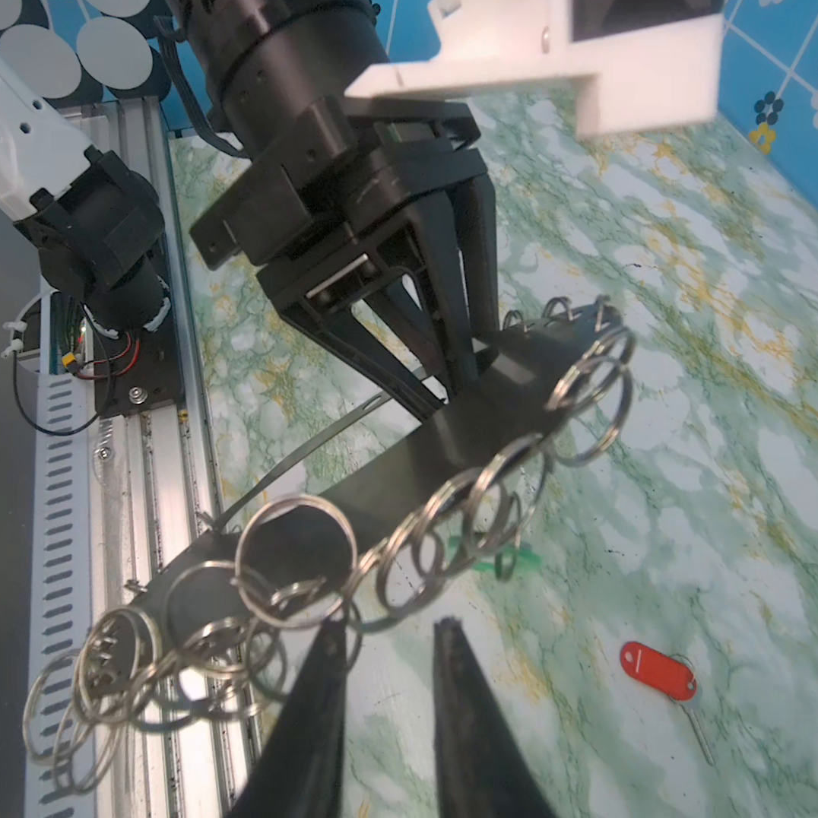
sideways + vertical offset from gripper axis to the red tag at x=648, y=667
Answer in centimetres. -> right 18.0, down 25.1
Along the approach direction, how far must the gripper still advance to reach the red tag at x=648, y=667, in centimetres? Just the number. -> 16.0
